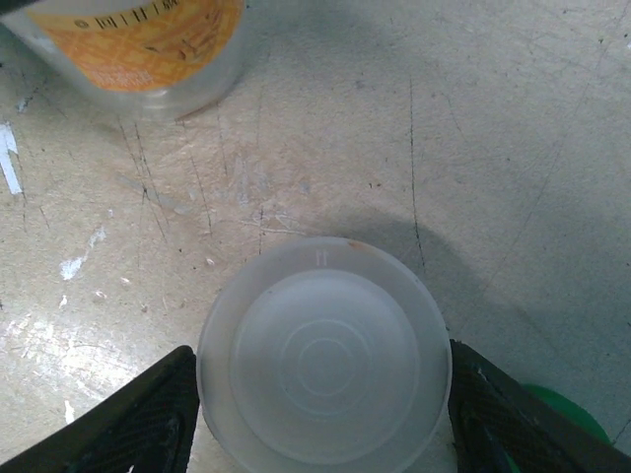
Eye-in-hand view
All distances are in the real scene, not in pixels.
the point at (x=389, y=236) distance from the point at (x=342, y=236): 15 millimeters
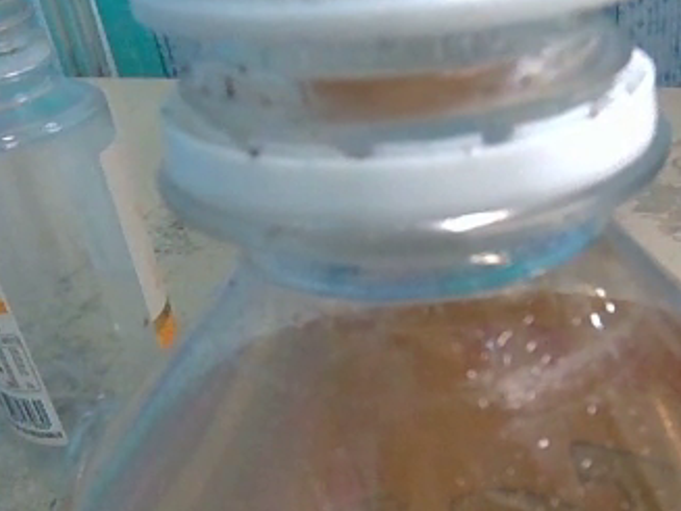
the point at (x=194, y=247) distance from the point at (x=55, y=416): 178 millimeters
